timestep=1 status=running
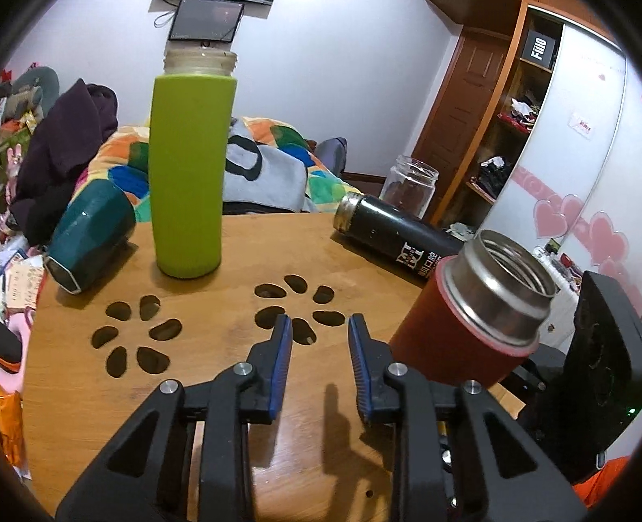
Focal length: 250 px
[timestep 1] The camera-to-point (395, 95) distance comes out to 181 centimetres.
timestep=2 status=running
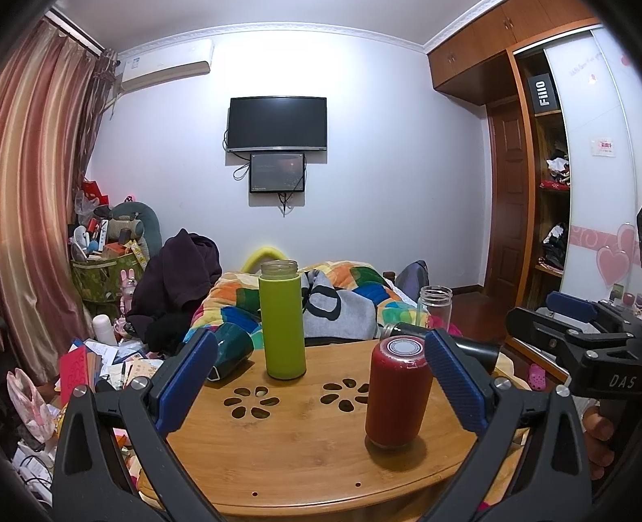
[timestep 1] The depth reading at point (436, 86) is 184 centimetres.
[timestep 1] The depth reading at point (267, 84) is 134 centimetres.
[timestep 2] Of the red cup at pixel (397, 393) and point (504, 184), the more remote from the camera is point (504, 184).
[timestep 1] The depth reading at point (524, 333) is 7 centimetres.
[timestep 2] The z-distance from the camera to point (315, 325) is 60 centimetres.
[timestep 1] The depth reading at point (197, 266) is 19 centimetres.
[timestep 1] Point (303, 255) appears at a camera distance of 27 centimetres.
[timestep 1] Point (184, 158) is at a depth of 14 centimetres.
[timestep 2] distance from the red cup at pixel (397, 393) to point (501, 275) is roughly 254 centimetres
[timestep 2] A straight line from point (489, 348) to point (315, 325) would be 41 centimetres long.
